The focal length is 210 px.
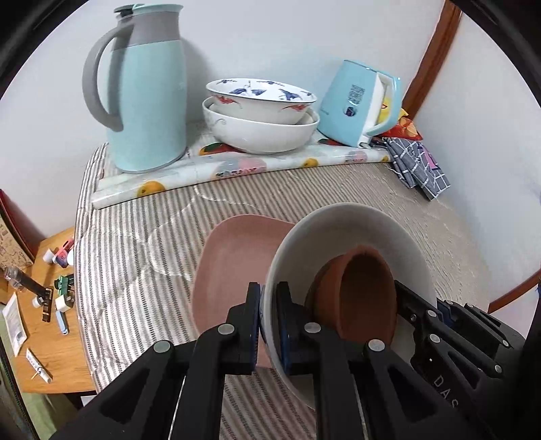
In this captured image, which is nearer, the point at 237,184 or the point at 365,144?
the point at 237,184

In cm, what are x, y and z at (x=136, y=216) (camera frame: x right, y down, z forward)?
(-15.9, -2.3, 21.6)

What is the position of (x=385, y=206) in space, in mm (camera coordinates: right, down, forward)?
(221, -53, 341)

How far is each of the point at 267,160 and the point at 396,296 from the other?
0.811 feet

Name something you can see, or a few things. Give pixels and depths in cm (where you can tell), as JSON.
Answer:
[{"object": "fruit-print mat", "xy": [237, 169], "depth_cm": 27.2}, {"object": "small brown bowl", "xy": [358, 291], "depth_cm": 12.3}, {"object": "light-blue kettle", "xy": [358, 101], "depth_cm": 33.5}, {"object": "low wooden side table", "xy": [53, 355]}, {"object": "pink plate", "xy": [233, 264], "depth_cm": 19.6}, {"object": "folded checked cloth", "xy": [419, 166], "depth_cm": 38.4}]

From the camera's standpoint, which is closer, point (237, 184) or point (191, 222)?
point (191, 222)

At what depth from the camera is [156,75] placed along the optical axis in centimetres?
16.0

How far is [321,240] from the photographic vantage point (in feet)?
0.412

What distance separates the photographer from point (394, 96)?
278 millimetres

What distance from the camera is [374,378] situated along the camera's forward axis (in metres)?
0.052

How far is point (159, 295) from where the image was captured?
0.179m

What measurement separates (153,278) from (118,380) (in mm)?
157

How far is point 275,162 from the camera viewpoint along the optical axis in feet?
0.974

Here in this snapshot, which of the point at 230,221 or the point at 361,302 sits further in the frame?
the point at 230,221

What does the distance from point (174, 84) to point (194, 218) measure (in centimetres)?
17.8

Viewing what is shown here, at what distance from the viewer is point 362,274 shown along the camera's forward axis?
0.406 ft

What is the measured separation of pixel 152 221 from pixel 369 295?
23.2 centimetres

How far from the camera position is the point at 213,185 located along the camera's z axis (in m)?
0.270
